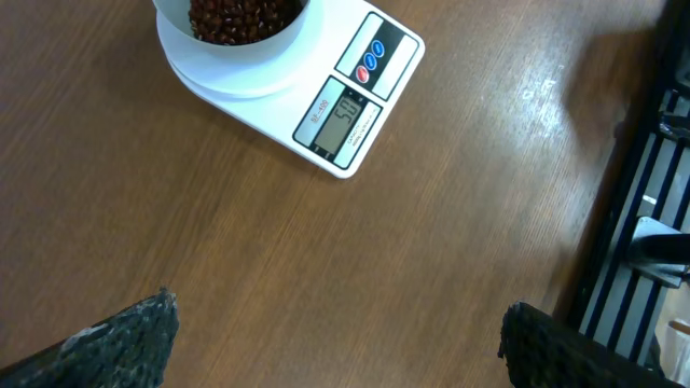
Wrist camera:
Measured in 3D, the distance from the spot at (546,260) to the spot at (43,288) is 43.9 centimetres.
From where the picture was taken, the spot at (238,112) is about 29.8 centimetres away.
Straight-line distance, the spot at (651,124) to the spot at (415,49): 23.3 centimetres.
The camera sees the spot at (599,245) at a depth of 31.3 centimetres.
Relative to the camera, the spot at (651,124) sits at a depth of 32.5 centimetres.
The camera depth at the spot at (546,260) is 31.7 centimetres.
The spot at (43,288) appears at a camera distance of 29.2 centimetres.
The image puts the spot at (27,128) at a depth of 31.1 centimetres.
